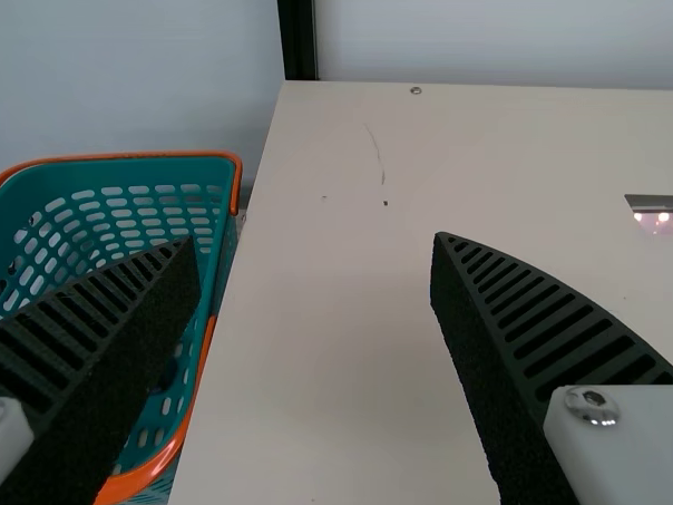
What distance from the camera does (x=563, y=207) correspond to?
0.39 m

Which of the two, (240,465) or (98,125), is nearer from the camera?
(240,465)

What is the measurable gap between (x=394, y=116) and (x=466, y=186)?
0.421 ft

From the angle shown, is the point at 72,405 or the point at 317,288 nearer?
the point at 72,405

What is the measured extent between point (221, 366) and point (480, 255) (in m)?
0.23

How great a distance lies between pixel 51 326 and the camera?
89 millimetres

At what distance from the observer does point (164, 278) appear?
0.367 ft

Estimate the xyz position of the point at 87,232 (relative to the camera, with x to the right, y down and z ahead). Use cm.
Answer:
(-33.4, -2.7, 58.3)

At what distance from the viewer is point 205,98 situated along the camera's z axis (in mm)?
609

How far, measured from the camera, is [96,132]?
0.67 meters

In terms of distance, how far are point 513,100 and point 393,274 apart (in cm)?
29.9

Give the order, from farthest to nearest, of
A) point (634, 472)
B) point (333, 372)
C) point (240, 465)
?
point (333, 372)
point (240, 465)
point (634, 472)

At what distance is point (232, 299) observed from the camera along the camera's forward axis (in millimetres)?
335

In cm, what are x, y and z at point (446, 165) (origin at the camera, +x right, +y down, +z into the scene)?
(11.0, -8.7, 43.0)

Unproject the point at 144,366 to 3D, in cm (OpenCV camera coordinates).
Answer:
(-4.6, 2.7, 10.4)

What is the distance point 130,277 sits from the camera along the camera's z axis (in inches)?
4.26

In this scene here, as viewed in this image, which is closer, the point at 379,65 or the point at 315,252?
the point at 315,252

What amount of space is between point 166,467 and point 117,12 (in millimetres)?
531

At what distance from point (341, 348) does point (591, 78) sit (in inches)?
19.90

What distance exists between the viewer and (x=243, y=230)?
0.38m

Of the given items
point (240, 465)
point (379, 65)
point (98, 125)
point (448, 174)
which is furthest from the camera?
point (98, 125)

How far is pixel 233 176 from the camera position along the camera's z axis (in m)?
0.46

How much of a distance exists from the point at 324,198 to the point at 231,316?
14.0 cm
